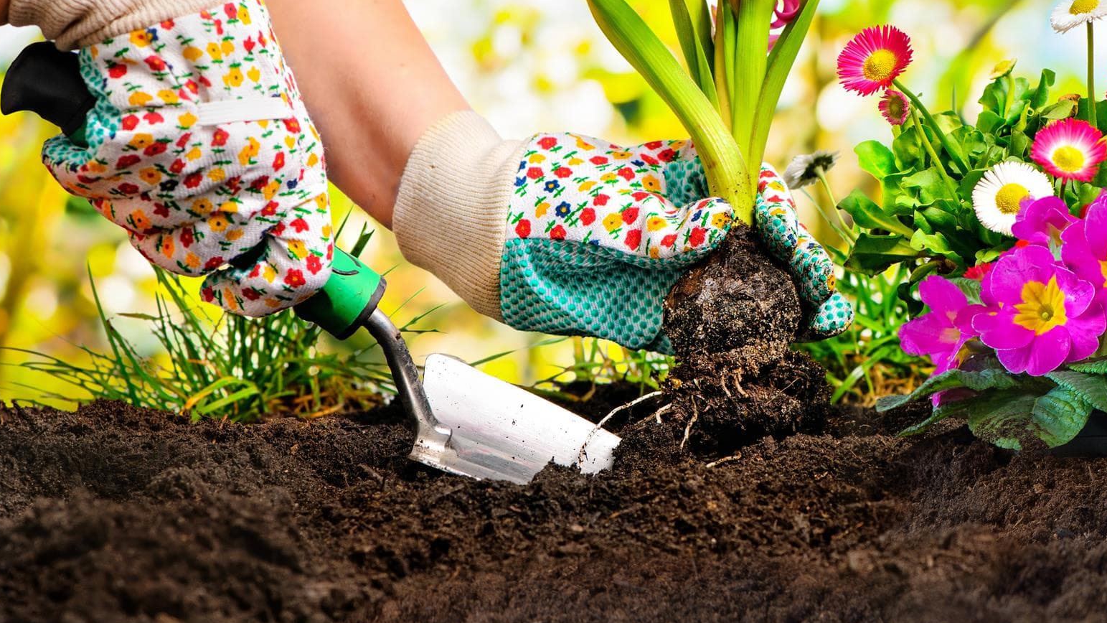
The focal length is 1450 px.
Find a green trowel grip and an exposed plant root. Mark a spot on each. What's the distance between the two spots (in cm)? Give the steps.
Green trowel grip: at (345, 296), depth ≈ 66.7 cm
Exposed plant root: at (733, 360), depth ≈ 62.1 cm
Offset in the image plane ≈ 17.9 cm
Depth offset = 66.7 - 62.1 = 4.6 cm
Straight-line distance = √(offset in the image plane² + depth offset²) = √(17.9² + 4.6²) = 18.5 cm
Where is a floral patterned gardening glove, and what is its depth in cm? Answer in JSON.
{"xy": [583, 229], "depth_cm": 67.5}
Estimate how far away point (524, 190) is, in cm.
69.4
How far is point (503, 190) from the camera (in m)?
0.695
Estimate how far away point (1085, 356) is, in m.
0.557
